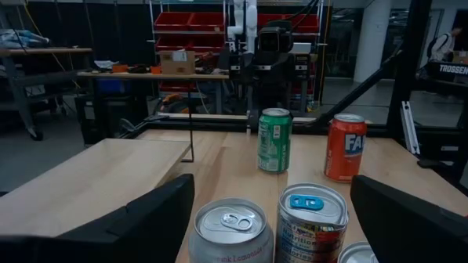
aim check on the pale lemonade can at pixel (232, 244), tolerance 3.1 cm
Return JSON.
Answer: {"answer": false}
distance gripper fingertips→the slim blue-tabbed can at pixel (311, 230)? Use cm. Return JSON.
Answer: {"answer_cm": 8.4}
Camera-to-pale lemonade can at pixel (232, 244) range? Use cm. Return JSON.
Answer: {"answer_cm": 17.2}
